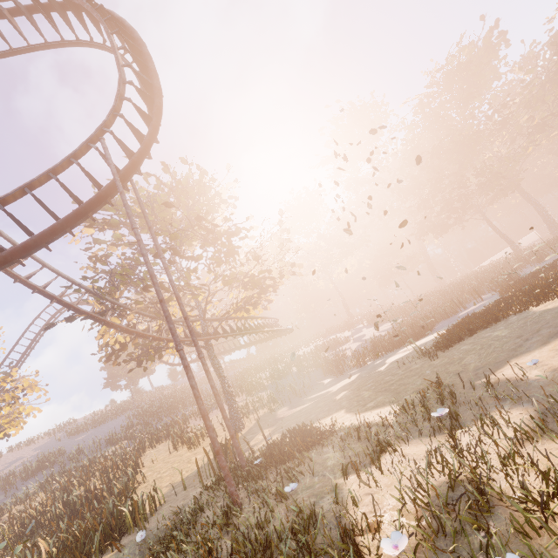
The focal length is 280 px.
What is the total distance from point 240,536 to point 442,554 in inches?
123

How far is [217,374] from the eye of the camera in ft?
63.7

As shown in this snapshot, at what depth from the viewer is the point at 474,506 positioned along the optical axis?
3.26m

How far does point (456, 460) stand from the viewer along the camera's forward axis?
4.34 metres

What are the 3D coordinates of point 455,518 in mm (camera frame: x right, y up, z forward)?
(2102, -2850, 3322)

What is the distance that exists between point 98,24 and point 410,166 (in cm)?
4863

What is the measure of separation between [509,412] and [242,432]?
15.7 m

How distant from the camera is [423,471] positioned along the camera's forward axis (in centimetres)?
464

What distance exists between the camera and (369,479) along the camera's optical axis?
462 cm

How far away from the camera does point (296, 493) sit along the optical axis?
17.9ft

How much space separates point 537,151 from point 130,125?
70125 millimetres

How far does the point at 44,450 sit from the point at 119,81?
53164 millimetres

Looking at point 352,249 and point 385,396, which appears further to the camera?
point 352,249

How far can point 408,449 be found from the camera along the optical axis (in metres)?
5.47

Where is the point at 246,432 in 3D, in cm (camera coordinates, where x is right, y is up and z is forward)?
(-199, -937, 1698)

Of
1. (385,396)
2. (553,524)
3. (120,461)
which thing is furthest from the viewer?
(120,461)

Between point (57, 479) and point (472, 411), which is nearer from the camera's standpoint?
point (472, 411)

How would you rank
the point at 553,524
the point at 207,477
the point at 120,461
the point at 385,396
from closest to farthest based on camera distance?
the point at 553,524, the point at 385,396, the point at 207,477, the point at 120,461

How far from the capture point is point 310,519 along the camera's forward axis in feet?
14.8

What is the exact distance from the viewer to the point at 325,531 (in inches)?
150

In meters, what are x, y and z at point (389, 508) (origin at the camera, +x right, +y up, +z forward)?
(1.56, -3.24, 3.94)

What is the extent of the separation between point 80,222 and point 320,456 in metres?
11.6

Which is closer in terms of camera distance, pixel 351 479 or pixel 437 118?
pixel 351 479
